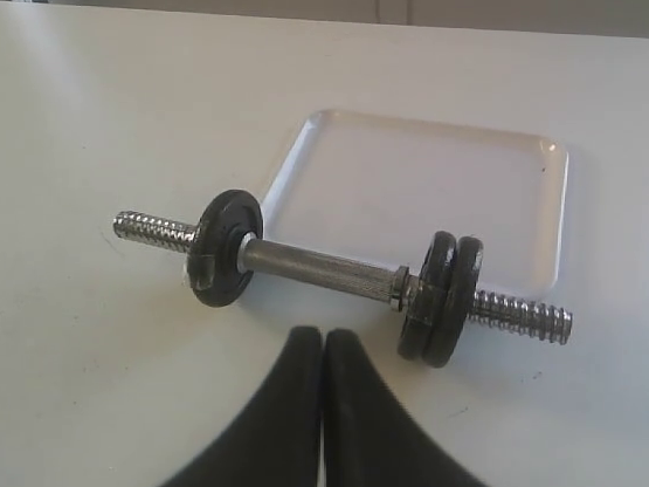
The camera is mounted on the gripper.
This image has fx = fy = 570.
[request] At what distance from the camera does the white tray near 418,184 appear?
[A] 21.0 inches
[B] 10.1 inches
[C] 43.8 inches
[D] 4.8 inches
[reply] A
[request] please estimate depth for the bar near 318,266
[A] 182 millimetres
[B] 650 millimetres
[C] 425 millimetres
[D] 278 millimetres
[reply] C
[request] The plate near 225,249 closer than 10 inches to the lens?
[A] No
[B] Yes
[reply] A
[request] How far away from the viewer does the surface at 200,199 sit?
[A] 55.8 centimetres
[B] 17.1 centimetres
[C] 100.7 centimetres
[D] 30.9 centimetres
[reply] A
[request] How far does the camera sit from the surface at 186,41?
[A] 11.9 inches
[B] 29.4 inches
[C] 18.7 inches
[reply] B
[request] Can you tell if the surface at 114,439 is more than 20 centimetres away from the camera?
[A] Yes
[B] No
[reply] A
